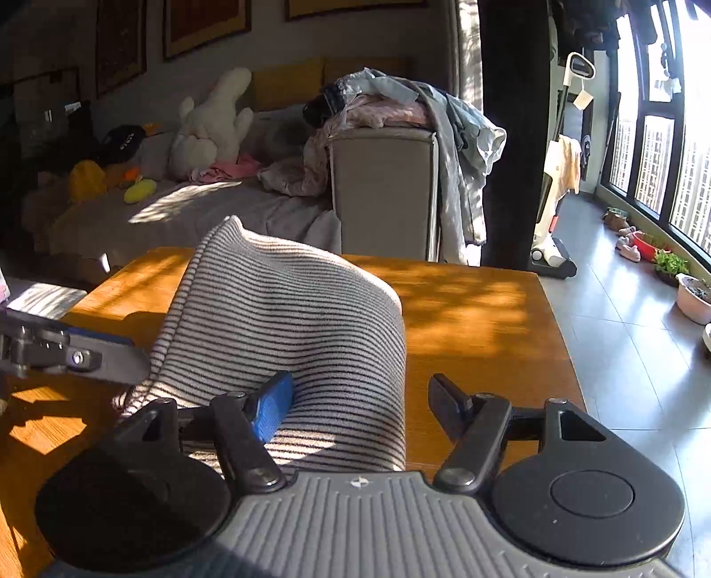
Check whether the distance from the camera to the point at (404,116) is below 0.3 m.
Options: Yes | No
No
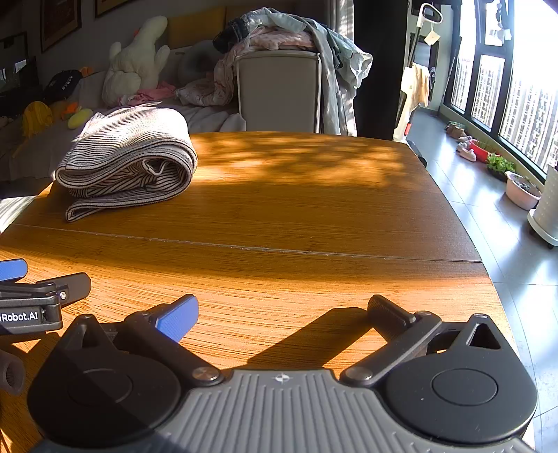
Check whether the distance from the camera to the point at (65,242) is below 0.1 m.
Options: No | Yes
No
